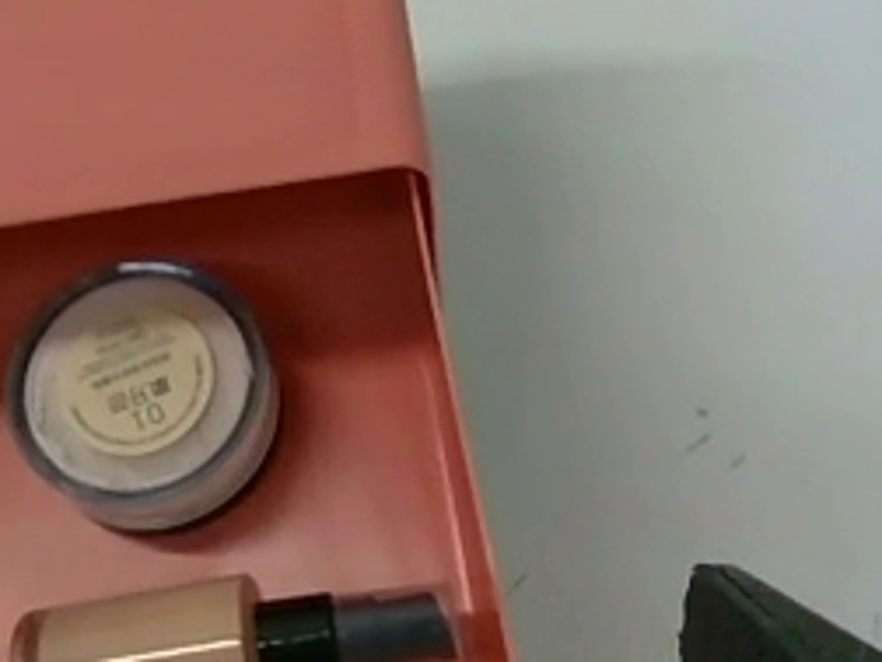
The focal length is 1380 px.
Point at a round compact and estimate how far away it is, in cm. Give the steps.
Location: (145, 397)
Opposite edges: (48, 310), (249, 478)
Size in the image = √((249 − 48)² + (478 − 310)²) = 262 px
Physical size ≈ 6.4 cm
Depth = focal length × physical size ÷ size in the image = 1380 × 6.4 ÷ 262 = 33.7 cm
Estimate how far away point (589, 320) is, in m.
0.507
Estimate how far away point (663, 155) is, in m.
0.533
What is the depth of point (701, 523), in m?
0.468
